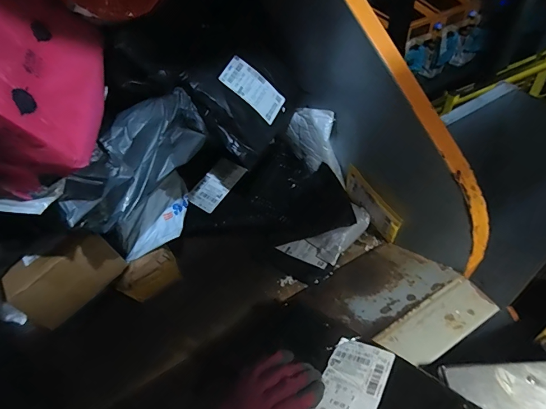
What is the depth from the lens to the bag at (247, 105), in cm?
72.5
